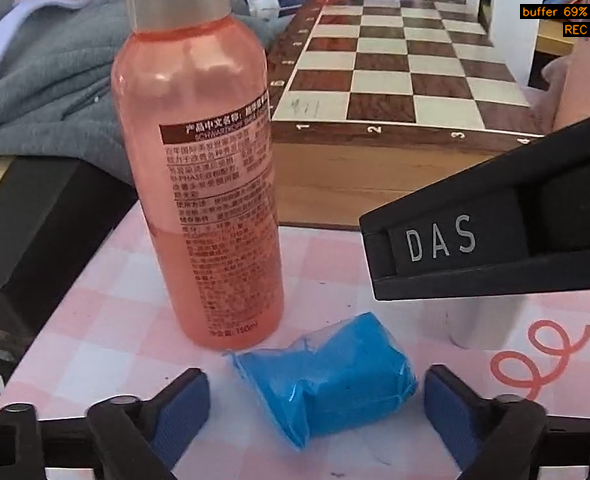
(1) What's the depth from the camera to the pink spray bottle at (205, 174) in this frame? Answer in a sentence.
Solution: The camera is 0.126 m from the pink spray bottle at (205, 174).
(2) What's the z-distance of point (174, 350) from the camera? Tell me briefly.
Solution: Close to 0.177 m.
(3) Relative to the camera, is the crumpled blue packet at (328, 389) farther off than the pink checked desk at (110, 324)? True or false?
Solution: false
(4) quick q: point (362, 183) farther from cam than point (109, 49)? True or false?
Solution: false
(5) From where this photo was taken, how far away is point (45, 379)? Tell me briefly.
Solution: Close to 0.167 m.
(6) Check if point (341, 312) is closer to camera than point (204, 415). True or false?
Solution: false
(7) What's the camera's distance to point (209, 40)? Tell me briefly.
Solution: Roughly 0.111 m from the viewpoint.
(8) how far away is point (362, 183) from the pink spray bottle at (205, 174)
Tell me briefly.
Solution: Roughly 0.095 m in a straight line.
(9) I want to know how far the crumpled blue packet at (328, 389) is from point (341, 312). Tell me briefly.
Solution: Roughly 0.053 m.
